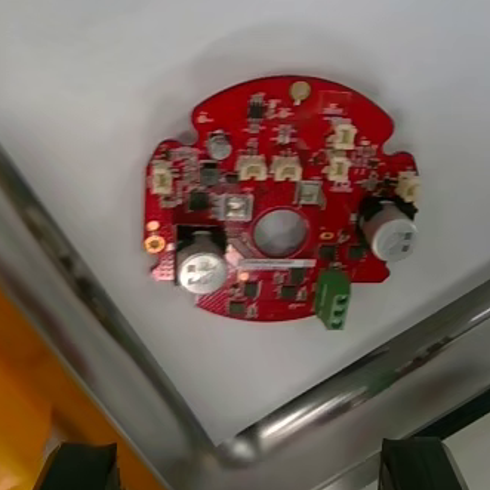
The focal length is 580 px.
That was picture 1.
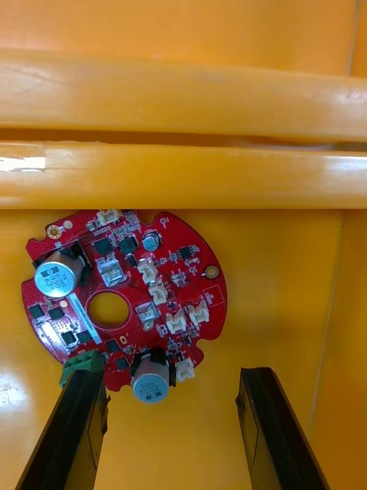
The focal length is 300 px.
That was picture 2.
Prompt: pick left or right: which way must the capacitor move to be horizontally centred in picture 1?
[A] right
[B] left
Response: B

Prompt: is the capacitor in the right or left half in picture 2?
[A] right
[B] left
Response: B

